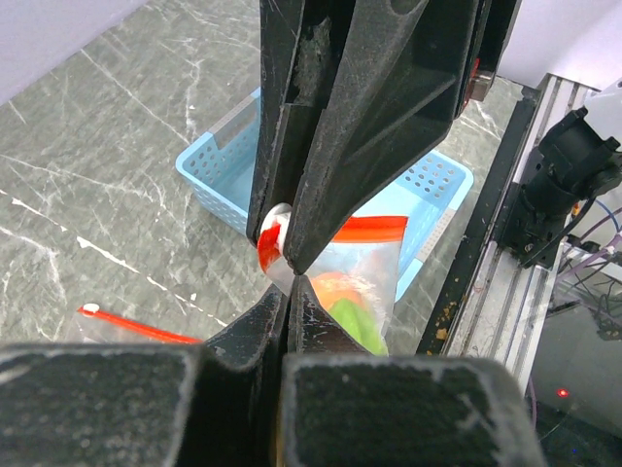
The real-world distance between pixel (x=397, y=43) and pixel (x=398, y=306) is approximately 0.392 metres.
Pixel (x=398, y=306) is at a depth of 0.449 metres.
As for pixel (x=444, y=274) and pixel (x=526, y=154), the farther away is pixel (x=526, y=154).
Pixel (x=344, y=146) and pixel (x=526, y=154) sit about 0.580 metres from each other.
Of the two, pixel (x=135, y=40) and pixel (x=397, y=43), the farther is pixel (x=135, y=40).
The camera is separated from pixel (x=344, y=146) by 0.103 metres.
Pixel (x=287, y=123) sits 0.106 metres from the camera.
